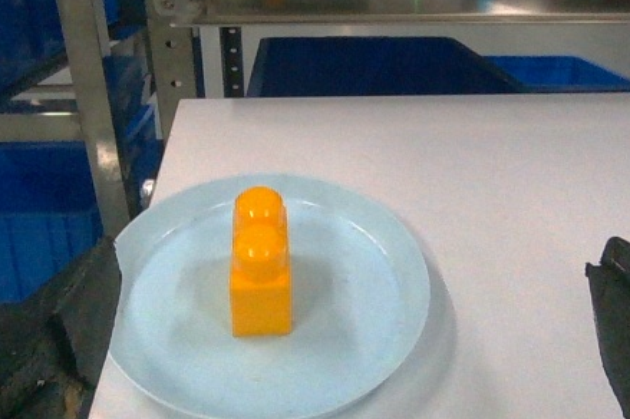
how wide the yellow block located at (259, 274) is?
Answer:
3 cm
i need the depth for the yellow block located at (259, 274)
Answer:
29 cm
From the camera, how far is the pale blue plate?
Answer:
33 cm
